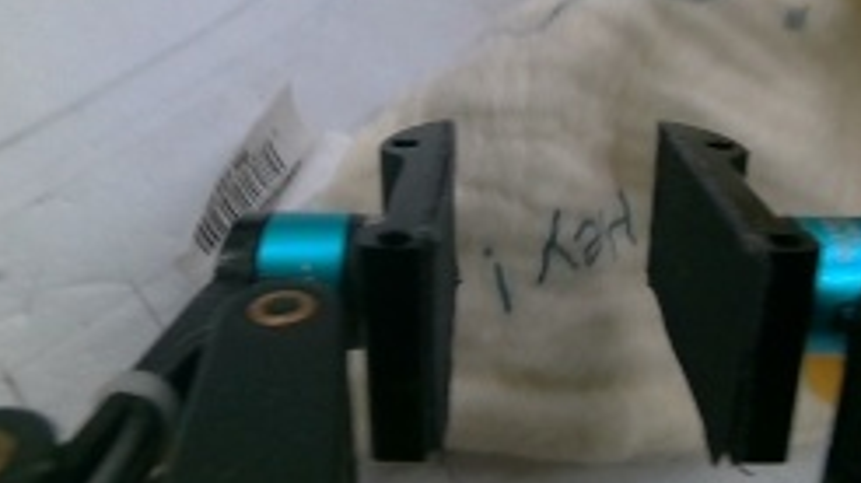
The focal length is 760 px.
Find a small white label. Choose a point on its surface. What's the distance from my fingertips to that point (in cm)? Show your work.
Where the fingertips would meet: pixel (547, 200), depth ≈ 11.4 cm
Small white label: pixel (278, 141), depth ≈ 12.5 cm
Forward = object depth - fingertip depth = 12.5 - 11.4 = 1.1 cm
Right of the fingertips ≈ -4.3 cm
Down from the fingertips ≈ -0.9 cm
Straight-line distance = √(forward² + right² + down²) = √(1.1² + (-4.3)² + (-0.9)²) = 4.5 cm
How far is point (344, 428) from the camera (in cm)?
5.7
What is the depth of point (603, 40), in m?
0.105
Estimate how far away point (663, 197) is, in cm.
9.4
